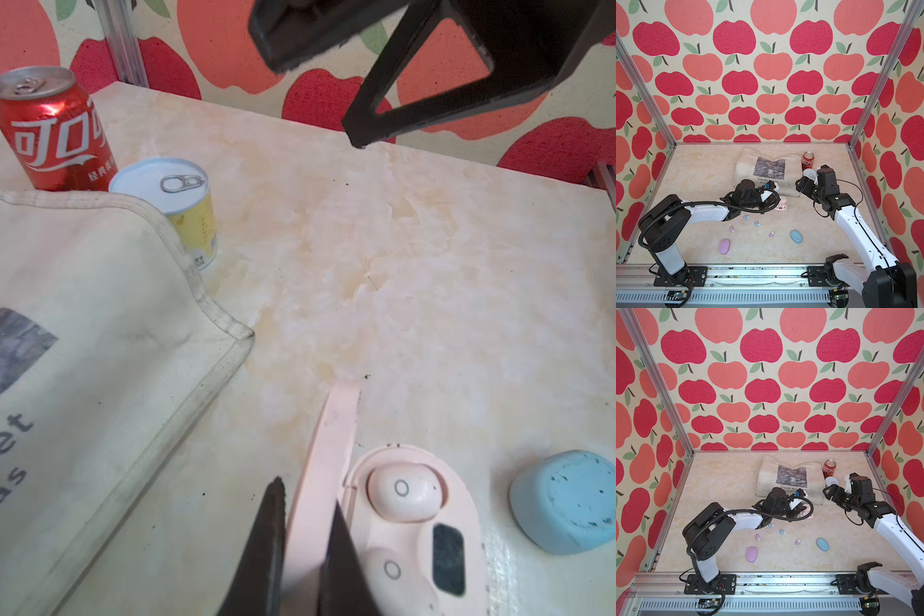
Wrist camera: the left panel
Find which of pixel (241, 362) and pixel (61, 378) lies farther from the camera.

In this photo, of pixel (241, 362) and pixel (61, 378), the more distant one is pixel (241, 362).

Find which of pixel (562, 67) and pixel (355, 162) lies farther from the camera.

In this photo, of pixel (562, 67) and pixel (355, 162), the more distant one is pixel (355, 162).

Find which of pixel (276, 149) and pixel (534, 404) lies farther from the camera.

In this photo, of pixel (276, 149) and pixel (534, 404), the more distant one is pixel (276, 149).

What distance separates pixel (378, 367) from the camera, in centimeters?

The range from the camera to pixel (378, 367) is 25.2 centimetres.

